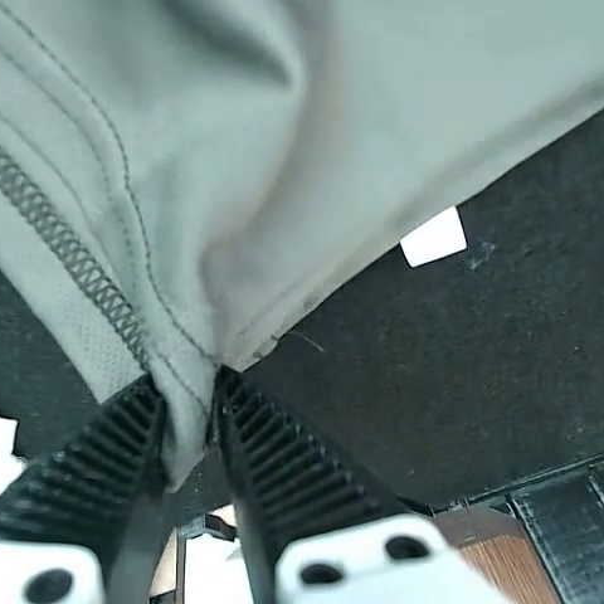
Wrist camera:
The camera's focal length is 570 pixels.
How wide does the small white tag at pixel x=434, y=237 measure? (in mm) Return JSON.

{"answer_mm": 16}

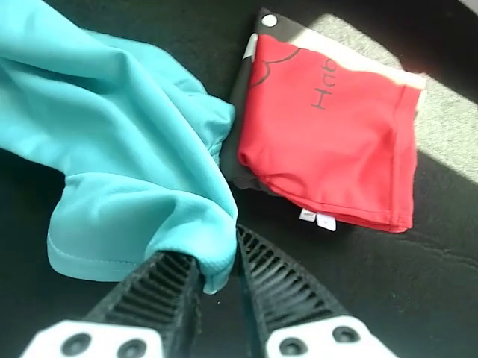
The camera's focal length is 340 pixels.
How wide does the folded red shirt at pixel x=336, y=142 measure? (in mm) Return JSON.

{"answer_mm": 168}

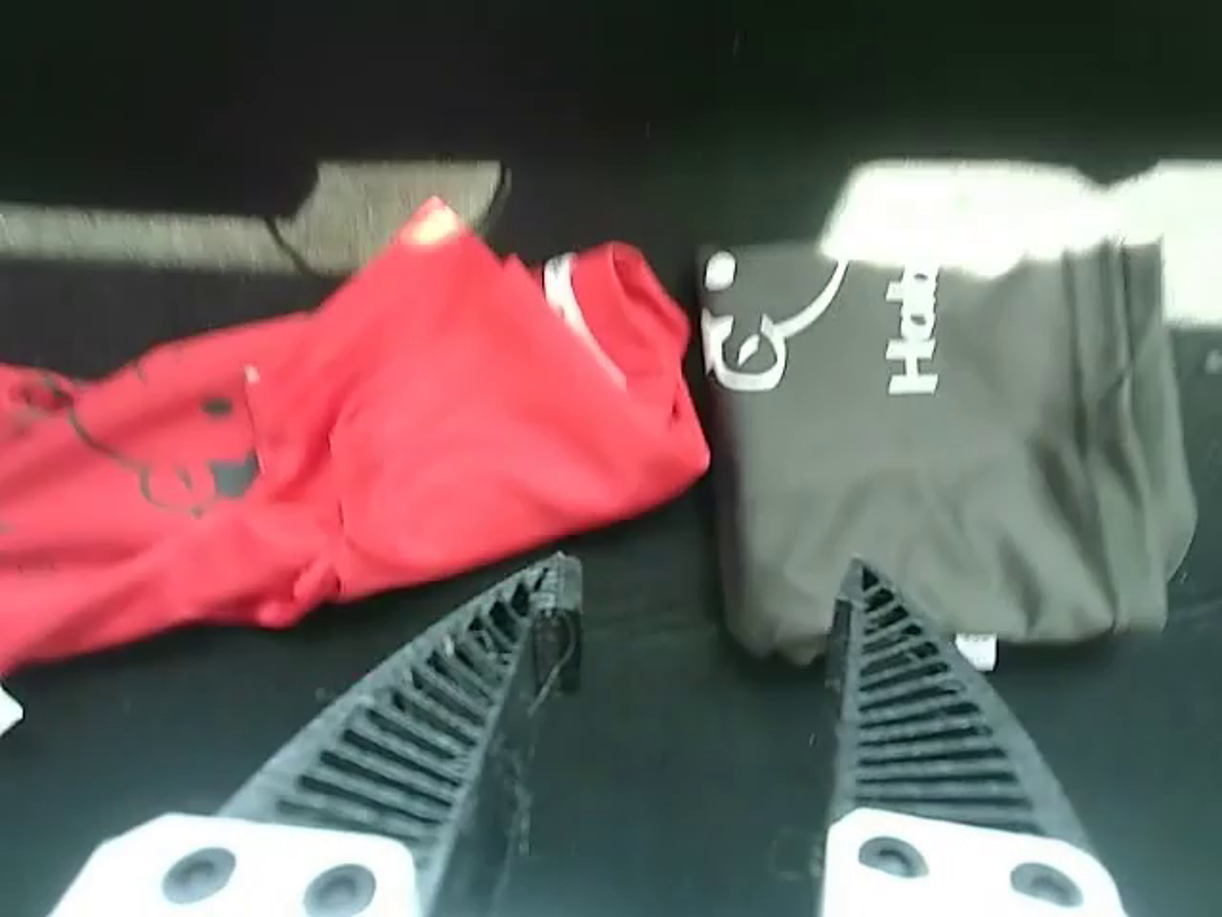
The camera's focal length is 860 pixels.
How wide does the folded dark grey shirt at pixel x=936, y=440 measure? (in mm) Return JSON.

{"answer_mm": 173}

